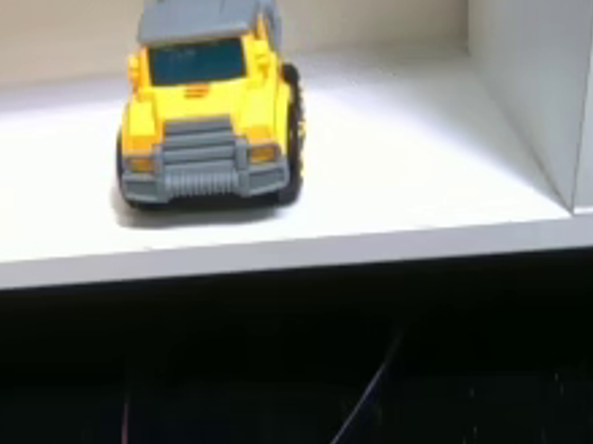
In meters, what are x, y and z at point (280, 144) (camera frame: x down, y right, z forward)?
(-0.025, -0.007, 0.294)

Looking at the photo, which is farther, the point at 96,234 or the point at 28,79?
the point at 28,79

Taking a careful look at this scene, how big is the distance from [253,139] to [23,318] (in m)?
0.20

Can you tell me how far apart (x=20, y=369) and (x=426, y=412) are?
0.595 feet

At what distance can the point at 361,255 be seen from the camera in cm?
30.3

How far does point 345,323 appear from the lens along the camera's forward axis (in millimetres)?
411

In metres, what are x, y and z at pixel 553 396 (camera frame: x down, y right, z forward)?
(0.069, 0.098, 0.361)

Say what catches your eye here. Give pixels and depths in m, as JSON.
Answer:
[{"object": "hard yellow truck", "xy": [212, 90], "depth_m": 0.295}]

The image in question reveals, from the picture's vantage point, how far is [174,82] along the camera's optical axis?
298 mm

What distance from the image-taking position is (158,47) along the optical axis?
0.967 feet

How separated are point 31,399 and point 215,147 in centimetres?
15.8

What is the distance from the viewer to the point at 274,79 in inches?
12.03

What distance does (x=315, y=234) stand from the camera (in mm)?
300

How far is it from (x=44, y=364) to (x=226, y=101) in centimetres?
17.3

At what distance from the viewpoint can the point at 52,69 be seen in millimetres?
470

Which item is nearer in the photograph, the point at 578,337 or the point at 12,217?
the point at 12,217

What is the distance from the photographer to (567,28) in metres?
0.30

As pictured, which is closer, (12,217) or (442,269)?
(12,217)
